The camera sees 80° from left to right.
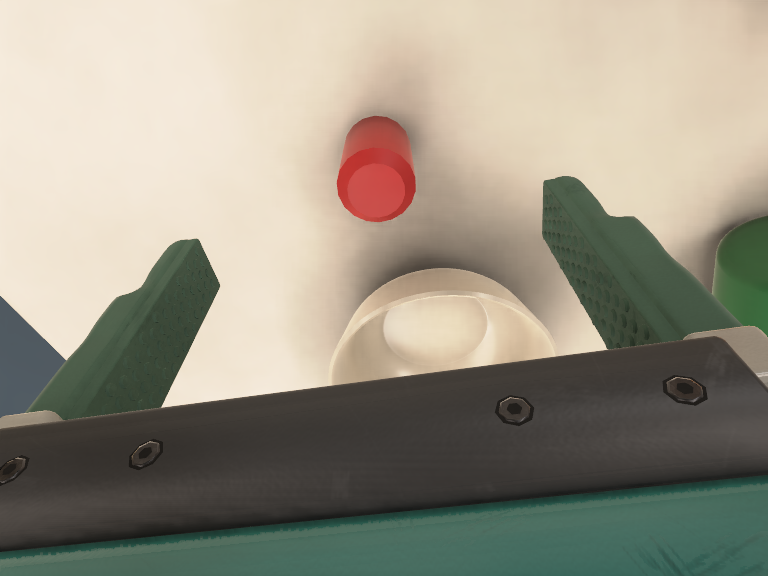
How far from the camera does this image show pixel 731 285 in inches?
7.63

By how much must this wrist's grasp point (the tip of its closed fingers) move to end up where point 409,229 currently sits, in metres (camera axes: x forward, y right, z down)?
(0.064, 0.016, -0.010)

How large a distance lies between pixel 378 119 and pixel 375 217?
44mm

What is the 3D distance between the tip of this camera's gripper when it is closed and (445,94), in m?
0.071

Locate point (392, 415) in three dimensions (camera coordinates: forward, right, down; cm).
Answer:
(6.2, 0.1, 1.7)

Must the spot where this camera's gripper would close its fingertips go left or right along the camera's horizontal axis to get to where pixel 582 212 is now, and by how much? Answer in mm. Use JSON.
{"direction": "right", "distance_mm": 56}

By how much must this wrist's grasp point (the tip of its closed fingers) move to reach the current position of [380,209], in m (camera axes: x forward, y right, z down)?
(0.012, 0.003, -0.011)

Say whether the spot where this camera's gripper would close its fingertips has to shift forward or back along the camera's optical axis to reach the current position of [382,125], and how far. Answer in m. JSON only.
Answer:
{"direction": "forward", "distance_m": 0.024}

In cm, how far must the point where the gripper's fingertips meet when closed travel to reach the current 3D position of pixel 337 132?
6.2

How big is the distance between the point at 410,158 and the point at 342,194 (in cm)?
2.9

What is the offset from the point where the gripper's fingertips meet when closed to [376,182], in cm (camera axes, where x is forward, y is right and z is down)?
(0.6, 0.2, -1.9)

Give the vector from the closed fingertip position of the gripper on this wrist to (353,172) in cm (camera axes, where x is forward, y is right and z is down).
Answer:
(0.4, -0.6, -2.2)

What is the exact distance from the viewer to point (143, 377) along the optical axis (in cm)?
11.3

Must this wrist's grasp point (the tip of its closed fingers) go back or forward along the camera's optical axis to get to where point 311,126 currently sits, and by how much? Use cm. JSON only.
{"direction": "forward", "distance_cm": 3.6}

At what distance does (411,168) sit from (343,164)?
23 millimetres

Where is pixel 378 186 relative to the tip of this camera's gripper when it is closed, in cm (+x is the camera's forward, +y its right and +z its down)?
(0.7, 0.3, -1.8)

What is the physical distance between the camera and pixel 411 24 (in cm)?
16.7

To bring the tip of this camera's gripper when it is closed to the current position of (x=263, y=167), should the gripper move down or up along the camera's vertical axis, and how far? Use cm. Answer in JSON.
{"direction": "up", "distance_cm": 3.5}

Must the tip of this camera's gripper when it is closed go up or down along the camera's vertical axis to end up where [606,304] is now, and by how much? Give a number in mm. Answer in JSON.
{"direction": "down", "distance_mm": 21}

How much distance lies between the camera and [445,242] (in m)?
0.219
